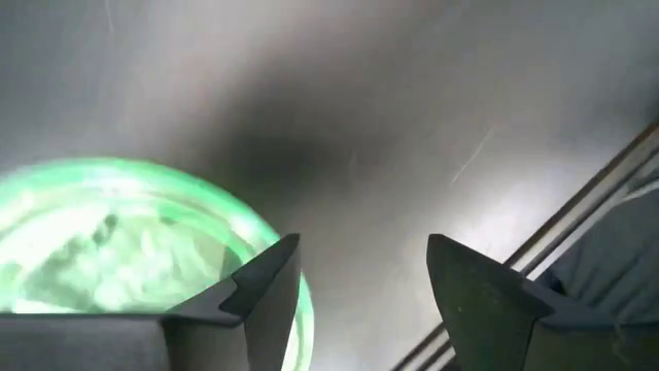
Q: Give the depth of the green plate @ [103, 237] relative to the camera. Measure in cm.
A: Close to 14.4 cm.
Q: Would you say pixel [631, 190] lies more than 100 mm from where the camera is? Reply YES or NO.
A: YES
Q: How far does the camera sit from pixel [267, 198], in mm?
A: Looks like 157 mm.
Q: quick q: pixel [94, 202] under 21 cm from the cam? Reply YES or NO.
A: YES
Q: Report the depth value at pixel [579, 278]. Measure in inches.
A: About 8.7 in from the camera.
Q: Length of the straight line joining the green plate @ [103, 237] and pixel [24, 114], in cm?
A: That's roughly 5.5 cm.
